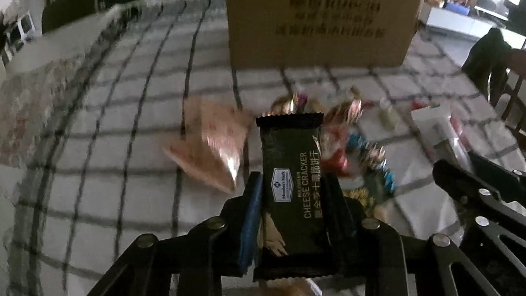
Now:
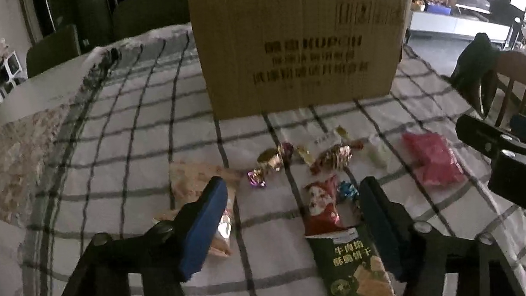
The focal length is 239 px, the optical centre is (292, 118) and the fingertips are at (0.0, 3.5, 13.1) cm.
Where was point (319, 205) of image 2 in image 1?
[328, 150]
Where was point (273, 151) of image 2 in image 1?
[288, 98]
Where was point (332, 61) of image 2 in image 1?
[351, 23]
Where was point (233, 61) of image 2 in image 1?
[258, 11]
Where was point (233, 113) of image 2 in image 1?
[252, 63]
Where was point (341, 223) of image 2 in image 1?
[348, 170]
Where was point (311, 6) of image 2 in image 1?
out of view
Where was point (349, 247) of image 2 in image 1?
[355, 194]
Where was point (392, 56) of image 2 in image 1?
[407, 27]
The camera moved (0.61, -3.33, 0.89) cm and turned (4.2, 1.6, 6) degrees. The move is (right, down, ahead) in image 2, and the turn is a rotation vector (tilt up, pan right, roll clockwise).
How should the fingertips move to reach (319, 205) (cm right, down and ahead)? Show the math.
Same point in image 1: (328, 150)
Lens distortion: too large to triangulate
Depth ≈ 18.2 cm
Right of the camera ≈ 2.1 cm
Down from the camera ≈ 6.9 cm
From the fingertips = (right, down, depth) - fingertips = (2.1, 6.9, 18.2) - (0.0, 3.5, 13.1) = (2.1, 3.4, 5.1) cm
Between the fingers? no
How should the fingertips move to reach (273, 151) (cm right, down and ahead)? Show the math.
Same point in image 1: (288, 98)
Lens distortion: small
Corrected for the turn = (288, 98) rotated by (-4.2, -1.6, -6) degrees = (280, 116)
Disparity in y = 116 - 151 = -35 px
Pixels from centre = 116 - 118 = -2 px
Depth = (focal length · move down - pixels from centre · move ahead) / disparity = (239 · (-3.33) - (-2) · 0.89) / (-35) = (-795.87 - (-1.78)) / (-35) = -794.09 / (-35) = 22.7 cm
Right of the camera = (x - centre x) · depth / focal length = (273 - 292) · 22.7 / 239 = -1.8 cm
Down from the camera = (y - centre y) · depth / focal length = (151 - 118) · 22.7 / 239 = 3.1 cm
From the fingertips = (right, down, depth) - fingertips = (-1.8, 3.1, 22.7) - (0.0, 3.5, 13.1) = (-1.8, -0.4, 9.6) cm
Between the fingers? no
